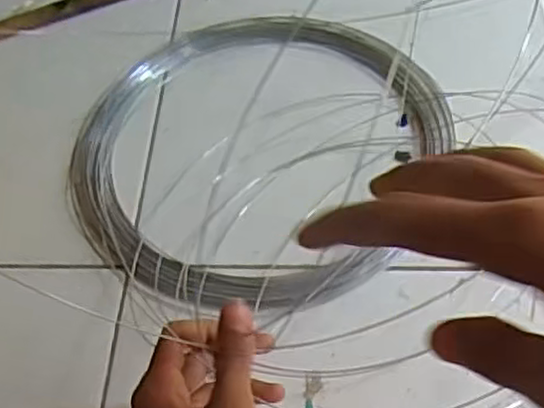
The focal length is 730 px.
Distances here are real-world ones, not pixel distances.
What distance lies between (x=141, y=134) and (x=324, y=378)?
29.8cm

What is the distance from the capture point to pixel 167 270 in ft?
1.968

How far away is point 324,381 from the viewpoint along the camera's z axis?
55.1cm

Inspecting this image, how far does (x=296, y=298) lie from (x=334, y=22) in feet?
1.140

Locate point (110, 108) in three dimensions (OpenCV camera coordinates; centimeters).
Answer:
(-15.4, -9.1, 70.3)

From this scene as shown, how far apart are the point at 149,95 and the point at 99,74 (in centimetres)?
6.4

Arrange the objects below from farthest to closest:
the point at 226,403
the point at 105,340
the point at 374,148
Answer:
the point at 374,148 → the point at 105,340 → the point at 226,403

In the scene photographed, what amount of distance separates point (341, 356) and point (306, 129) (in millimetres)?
207

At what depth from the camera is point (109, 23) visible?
0.760 m

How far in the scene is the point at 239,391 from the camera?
39.4cm

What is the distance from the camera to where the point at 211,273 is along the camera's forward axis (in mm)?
595

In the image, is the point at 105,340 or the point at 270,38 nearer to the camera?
the point at 105,340

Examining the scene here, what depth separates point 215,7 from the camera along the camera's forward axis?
2.661ft

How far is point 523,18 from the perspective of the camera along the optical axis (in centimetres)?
77.2

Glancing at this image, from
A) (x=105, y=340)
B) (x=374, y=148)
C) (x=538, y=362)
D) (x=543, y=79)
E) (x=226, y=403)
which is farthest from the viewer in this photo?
(x=543, y=79)

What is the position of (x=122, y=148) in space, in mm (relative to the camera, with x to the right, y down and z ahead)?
(-140, -52, 687)

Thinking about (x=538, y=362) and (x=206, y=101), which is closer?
(x=538, y=362)

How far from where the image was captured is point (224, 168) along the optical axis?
618 millimetres

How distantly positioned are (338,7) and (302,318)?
1.282 ft

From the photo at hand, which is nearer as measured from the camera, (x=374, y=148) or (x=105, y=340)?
(x=105, y=340)

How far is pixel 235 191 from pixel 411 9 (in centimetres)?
32.8

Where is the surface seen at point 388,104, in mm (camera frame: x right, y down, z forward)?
(109, -93, 684)

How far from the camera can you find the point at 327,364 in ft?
1.820
